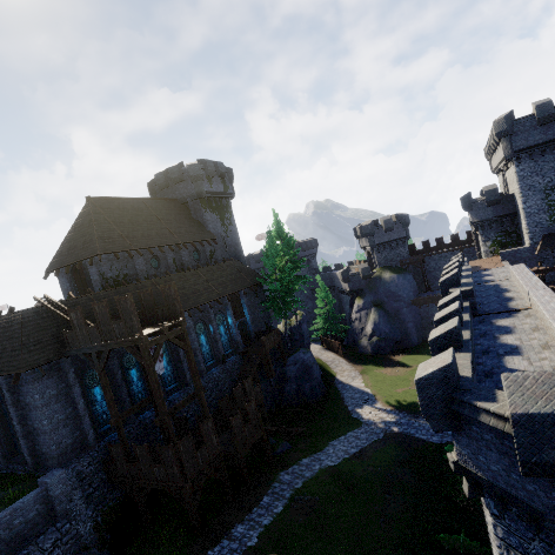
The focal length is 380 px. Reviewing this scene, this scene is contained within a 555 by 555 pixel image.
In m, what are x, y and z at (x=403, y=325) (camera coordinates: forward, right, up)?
(50.61, 17.00, -6.49)

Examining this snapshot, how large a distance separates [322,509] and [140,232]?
26256 mm

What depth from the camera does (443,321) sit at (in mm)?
17943

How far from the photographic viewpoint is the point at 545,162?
36147 millimetres

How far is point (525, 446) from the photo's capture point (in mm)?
8755

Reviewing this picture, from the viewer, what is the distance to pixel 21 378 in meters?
20.6

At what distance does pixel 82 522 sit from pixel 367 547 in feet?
49.8

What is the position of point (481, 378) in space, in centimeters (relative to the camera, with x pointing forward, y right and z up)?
(1433, 780, -387)

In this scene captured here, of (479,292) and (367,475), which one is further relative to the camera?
(479,292)

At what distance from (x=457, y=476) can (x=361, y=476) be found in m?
5.92

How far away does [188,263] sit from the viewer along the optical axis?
37.8 m

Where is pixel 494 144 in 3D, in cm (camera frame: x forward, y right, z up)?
(4203, 2379, 1458)

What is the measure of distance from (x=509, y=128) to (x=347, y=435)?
32124 mm

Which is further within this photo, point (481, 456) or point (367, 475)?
point (367, 475)

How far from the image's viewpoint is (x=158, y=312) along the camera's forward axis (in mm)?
22079

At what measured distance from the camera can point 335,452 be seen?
28.2 m

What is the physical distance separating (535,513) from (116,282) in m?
28.8

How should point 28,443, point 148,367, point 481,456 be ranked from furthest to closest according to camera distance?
point 28,443 → point 148,367 → point 481,456

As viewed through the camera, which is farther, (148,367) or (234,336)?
(234,336)

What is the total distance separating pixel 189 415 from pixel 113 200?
20632 millimetres

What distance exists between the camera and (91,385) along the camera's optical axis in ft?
76.3

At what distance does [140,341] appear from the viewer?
734 inches

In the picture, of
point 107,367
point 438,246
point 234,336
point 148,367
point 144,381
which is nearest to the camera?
point 148,367
